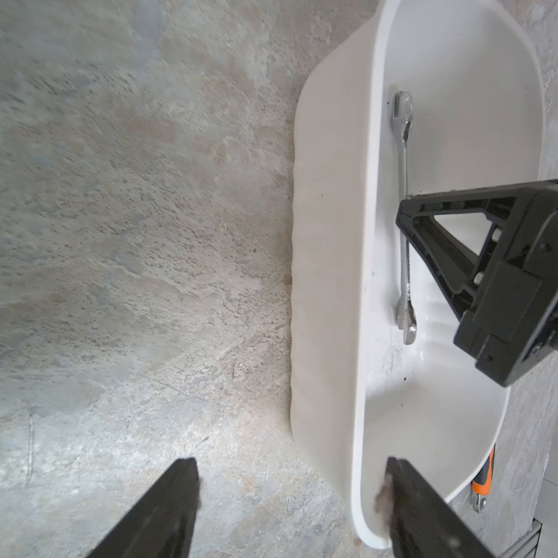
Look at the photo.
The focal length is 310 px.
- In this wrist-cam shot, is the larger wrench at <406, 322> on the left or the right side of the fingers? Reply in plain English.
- Relative to the gripper, the larger wrench at <406, 322> is on the right.
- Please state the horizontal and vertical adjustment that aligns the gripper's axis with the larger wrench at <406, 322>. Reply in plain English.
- Aligning the claw with the larger wrench at <406, 322> in the gripper's own frame takes 0.080 meters right and 0.033 meters down.
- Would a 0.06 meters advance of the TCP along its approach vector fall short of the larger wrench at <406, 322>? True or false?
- True.
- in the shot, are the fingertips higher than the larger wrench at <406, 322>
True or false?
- False.
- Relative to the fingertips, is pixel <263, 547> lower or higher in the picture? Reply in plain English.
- In the picture, pixel <263, 547> appears lower than the fingertips.
